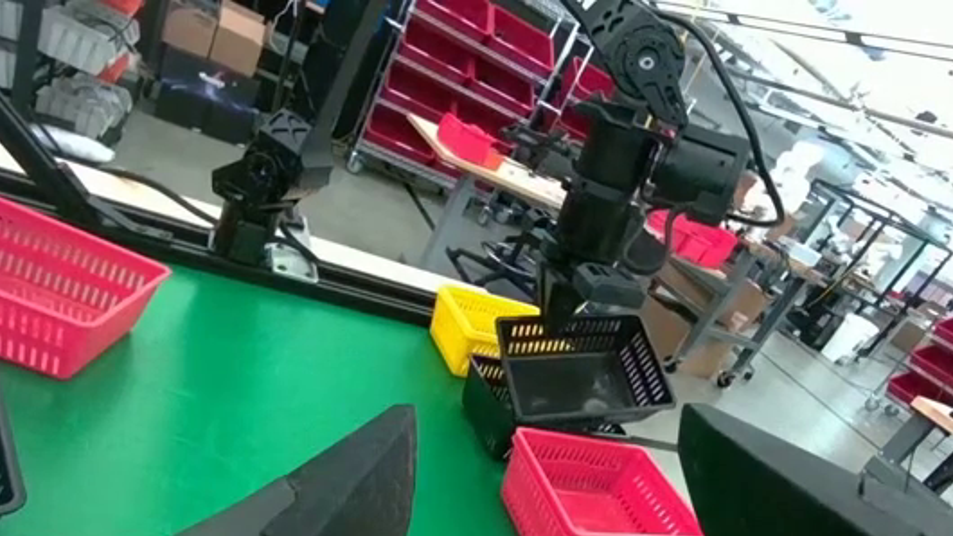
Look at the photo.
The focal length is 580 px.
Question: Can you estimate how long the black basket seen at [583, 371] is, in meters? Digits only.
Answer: 0.151

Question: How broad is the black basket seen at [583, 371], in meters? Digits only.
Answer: 0.106

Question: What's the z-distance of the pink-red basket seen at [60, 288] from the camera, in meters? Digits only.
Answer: 0.435

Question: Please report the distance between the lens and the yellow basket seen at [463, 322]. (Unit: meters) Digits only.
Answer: 0.610

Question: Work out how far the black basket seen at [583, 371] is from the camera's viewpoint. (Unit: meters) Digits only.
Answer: 0.577

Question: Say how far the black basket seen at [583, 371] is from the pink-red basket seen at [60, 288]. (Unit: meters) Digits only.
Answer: 0.446

